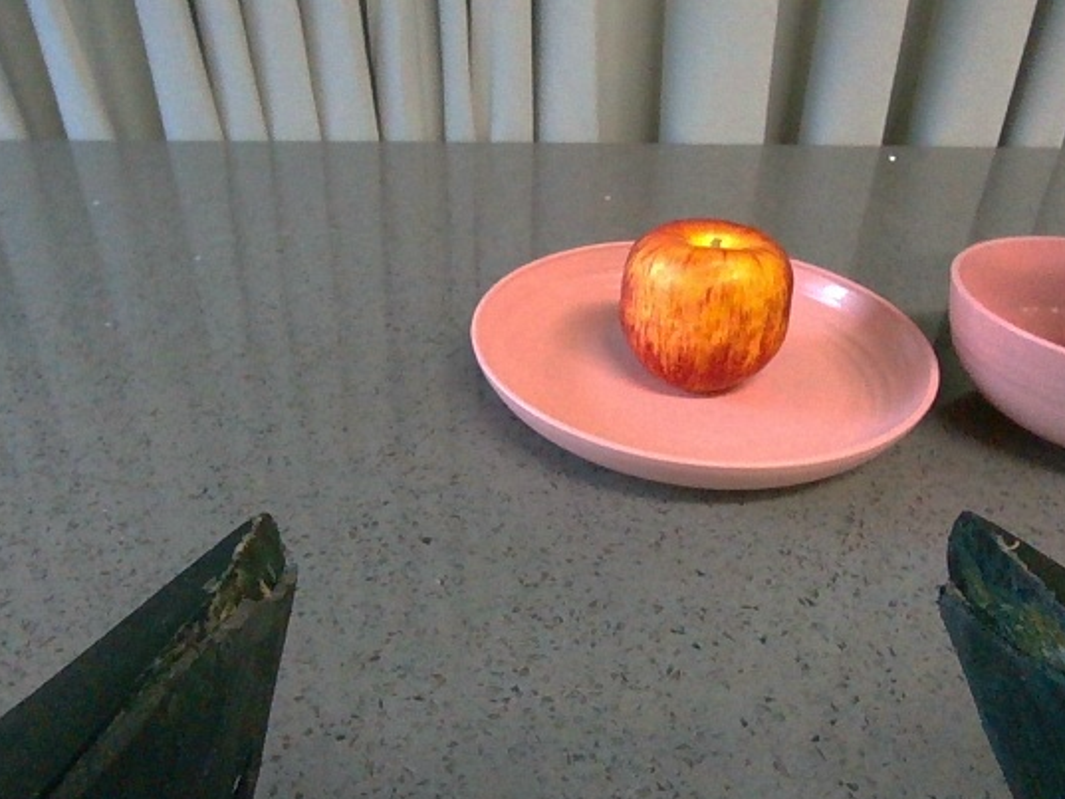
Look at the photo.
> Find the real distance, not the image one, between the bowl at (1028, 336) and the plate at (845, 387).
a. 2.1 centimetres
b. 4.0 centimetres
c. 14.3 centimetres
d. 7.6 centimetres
d
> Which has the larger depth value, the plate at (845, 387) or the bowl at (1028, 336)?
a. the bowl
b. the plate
b
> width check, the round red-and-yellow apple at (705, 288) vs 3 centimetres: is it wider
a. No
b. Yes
b
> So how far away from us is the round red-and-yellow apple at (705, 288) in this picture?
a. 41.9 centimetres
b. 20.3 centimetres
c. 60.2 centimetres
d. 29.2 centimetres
d
